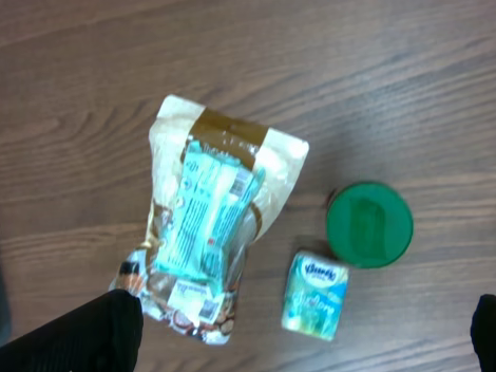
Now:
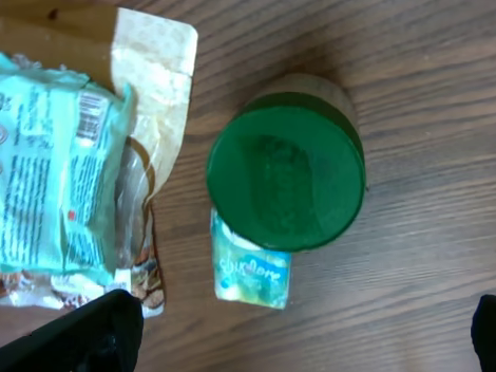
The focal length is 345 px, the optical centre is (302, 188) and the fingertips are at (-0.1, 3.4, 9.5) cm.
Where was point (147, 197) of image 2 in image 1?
[250, 242]
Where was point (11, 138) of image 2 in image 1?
[192, 188]
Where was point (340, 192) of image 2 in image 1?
[398, 234]
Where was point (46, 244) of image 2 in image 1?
[193, 257]
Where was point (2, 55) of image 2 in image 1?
[198, 142]
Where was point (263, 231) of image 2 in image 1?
[352, 254]
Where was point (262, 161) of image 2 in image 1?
[360, 212]
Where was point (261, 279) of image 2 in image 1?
[319, 312]
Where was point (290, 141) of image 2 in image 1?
[377, 202]
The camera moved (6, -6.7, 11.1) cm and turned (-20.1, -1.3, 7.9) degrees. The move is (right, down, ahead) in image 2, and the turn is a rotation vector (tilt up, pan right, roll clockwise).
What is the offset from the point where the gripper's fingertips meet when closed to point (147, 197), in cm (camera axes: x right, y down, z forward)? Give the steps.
Same point in image 1: (250, 242)
Lens distortion: small
Corrected for the turn = (250, 242) rotated by (20.1, 1.3, -7.9) degrees = (257, 126)
Disparity in x = 257 - 147 = 110 px
Pixels from centre = 257 - 302 = -45 px
Depth = (focal length * move right - pixels from centre * move ahead) / disparity = (345 * 6 - (-45) * 11.1) / 110 = (2070 - (-499.5)) / 110 = 2569.5 / 110 = 23.4 cm
Right of the camera = (x - centre x) * depth / focal length = (147 - 302) * 23.4 / 345 = -10.5 cm
Down from the camera = (y - centre y) * depth / focal length = (197 - 188) * 23.4 / 345 = 0.6 cm
From the fingertips = (right, down, depth) - fingertips = (-10.5, 0.6, 23.4) - (-0.1, 3.4, 9.5) = (-10.4, -2.8, 13.9) cm
Between the fingers? no
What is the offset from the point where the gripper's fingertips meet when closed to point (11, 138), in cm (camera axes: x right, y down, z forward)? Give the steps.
Same point in image 1: (192, 188)
Lens distortion: small
Corrected for the turn = (192, 188) rotated by (20.1, 1.3, -7.9) degrees = (187, 79)
Disparity in x = 187 - 11 = 176 px
Pixels from centre = 187 - 302 = -115 px
Depth = (focal length * move right - pixels from centre * move ahead) / disparity = (345 * 6 - (-115) * 11.1) / 176 = (2070 - (-1276.5)) / 176 = 3346.5 / 176 = 19.0 cm
Right of the camera ~ -16.3 cm
Down from the camera ~ -2.8 cm
From the fingertips = (right, down, depth) - fingertips = (-16.3, -2.8, 19.0) - (-0.1, 3.4, 9.5) = (-16.2, -6.2, 9.5) cm
Between the fingers? no
